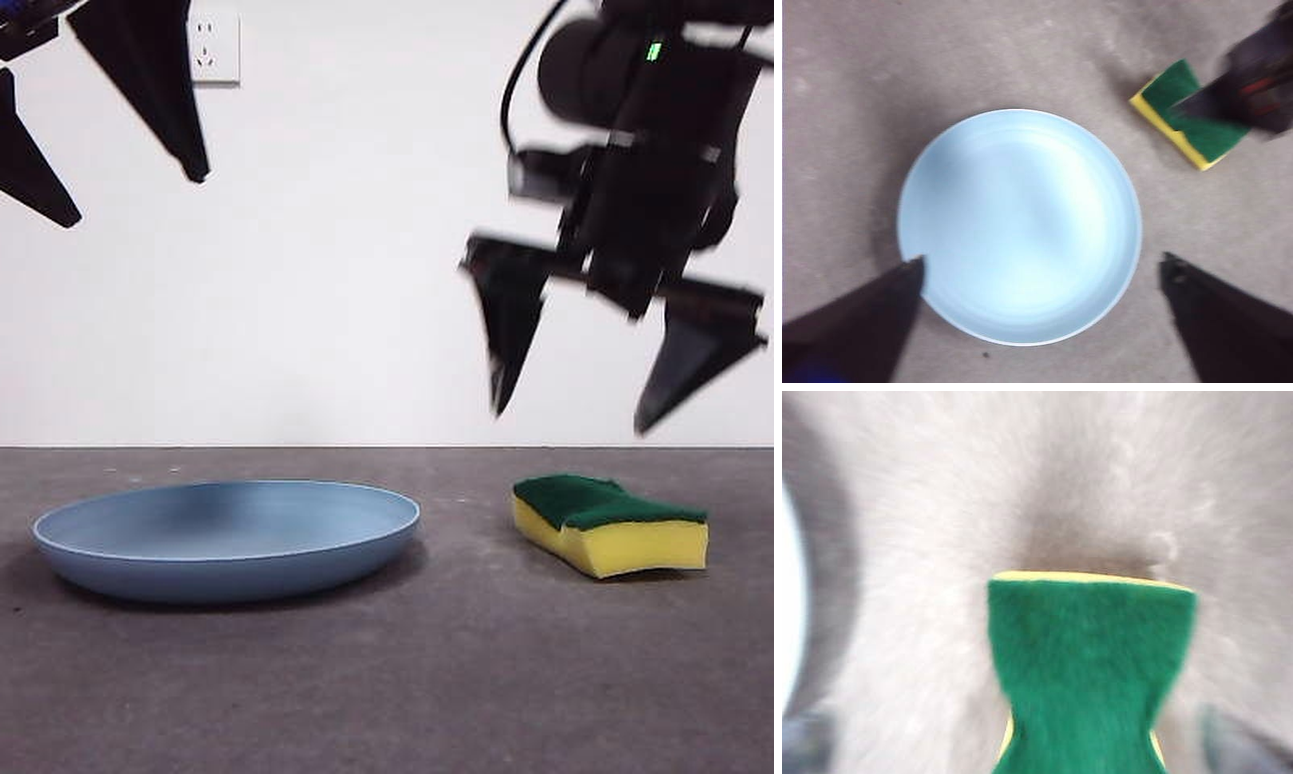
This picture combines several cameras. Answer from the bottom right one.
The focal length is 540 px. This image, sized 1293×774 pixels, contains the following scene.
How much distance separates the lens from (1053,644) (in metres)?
0.168

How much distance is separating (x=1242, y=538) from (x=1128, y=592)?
0.189ft

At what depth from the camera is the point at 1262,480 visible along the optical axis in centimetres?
19.6

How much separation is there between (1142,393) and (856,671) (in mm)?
149

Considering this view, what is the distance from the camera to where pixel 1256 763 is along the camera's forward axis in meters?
0.109

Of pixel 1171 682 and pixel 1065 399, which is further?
pixel 1065 399

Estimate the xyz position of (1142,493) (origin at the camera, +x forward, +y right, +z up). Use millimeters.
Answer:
(200, 38, 32)

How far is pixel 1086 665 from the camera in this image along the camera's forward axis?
0.546 feet

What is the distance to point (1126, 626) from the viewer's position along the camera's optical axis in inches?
6.50

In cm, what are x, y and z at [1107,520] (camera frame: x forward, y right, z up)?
(20.1, 2.6, 2.3)

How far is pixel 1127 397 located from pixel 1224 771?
133mm

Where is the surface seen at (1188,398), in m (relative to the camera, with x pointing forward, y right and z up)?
(0.199, 0.053, 0.065)

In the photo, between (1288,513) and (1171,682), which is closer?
(1171,682)

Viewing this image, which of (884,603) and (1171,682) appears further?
(884,603)

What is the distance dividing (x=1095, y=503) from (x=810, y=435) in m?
0.113

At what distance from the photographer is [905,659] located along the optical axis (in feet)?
0.677

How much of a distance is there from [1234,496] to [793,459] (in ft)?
0.547

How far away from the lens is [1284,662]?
7.61 inches

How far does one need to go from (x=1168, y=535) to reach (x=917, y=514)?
94 mm

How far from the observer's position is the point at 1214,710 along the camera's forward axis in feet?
0.639

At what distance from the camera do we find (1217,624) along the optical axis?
196 millimetres
